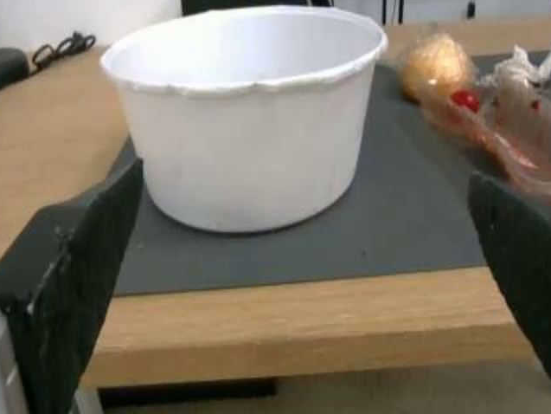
> Looking at this photo, what's the depth of the point at (354, 410)? Say it as you would aloud.
One hundred fifteen centimetres.
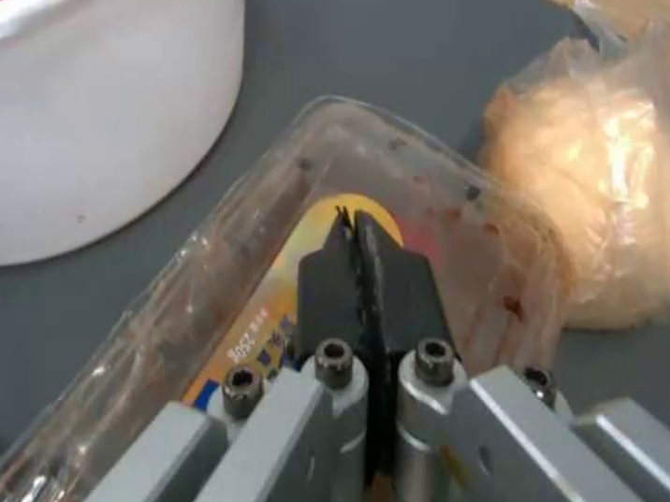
> Looking at this photo, what's the depth of the point at (552, 203)? Say it as you would aloud.
Sixteen centimetres.
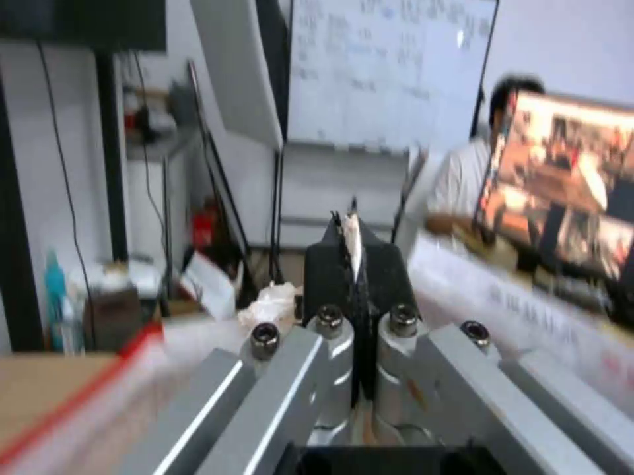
> Looking at this photo, what's the depth of the point at (526, 30)? Say it as you would aloud.
Two hundred eighty-five centimetres.
